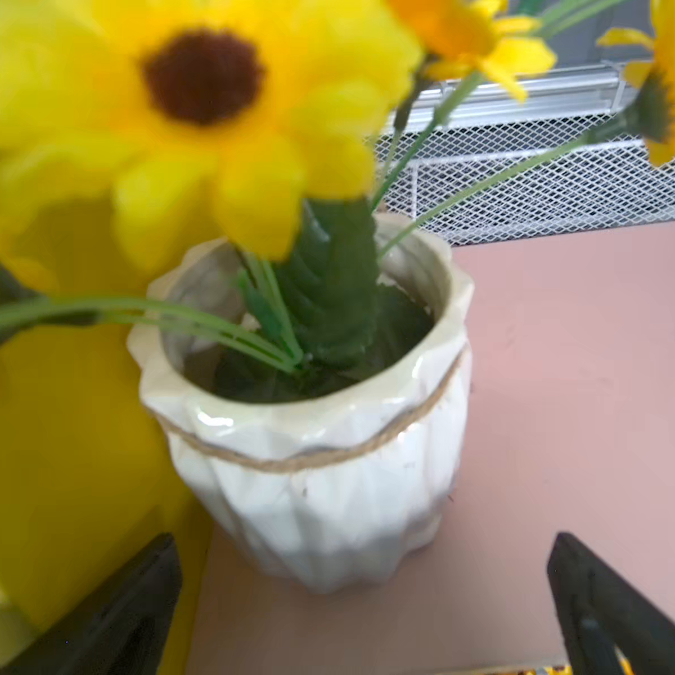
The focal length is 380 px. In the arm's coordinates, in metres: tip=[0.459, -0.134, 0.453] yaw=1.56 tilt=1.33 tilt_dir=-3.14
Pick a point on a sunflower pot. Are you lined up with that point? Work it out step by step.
Sunflower pot: pixel (324, 496)
Going straight down, the gripper lands at: (362, 551)
Offset right in the picture ≈ -0.006 m
Offset up in the picture ≈ 0.001 m
Picture right, in the arm's axes = (cos(yaw), sin(yaw)) = (cos(1.56), sin(1.56)) = (0.011, 1.000)
Picture up, in the arm's axes = (-sin(yaw), cos(yaw)) = (-1.000, 0.011)
Move = offset right × picture right + offset up × picture up = -0.006 × (0.011, 1.000) + 0.001 × (-1.000, 0.011) = (-0.001, -0.006) m
Goal = tip + move = (0.459, -0.134) + (-0.001, -0.006) = (0.458, -0.140) m
Length of the move = √((-0.001)² + (-0.006)²) = 0.006 m
Lined up (within 0.02 m)? 0.006 < 0.02, so yes
